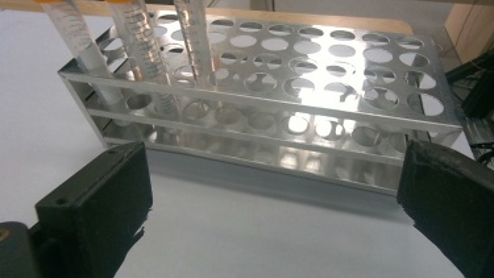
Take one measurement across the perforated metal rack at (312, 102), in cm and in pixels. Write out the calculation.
Physical size ≈ 24.0 cm
Edges: (62, 76), (458, 121)
Apparent size = √((458 − 62)² + (121 − 76)²) = 399 px
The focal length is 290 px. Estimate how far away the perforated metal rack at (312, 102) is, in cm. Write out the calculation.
Depth = focal length × physical size / apparent size = 290 × 24.0 / 399 = 17.4 cm
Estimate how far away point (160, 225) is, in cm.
19.2
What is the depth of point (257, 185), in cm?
21.2
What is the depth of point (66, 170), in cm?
22.5
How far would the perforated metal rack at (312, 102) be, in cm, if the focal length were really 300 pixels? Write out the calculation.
Depth = focal length × physical size / apparent size = 300 × 24.0 / 399 = 18.0 cm
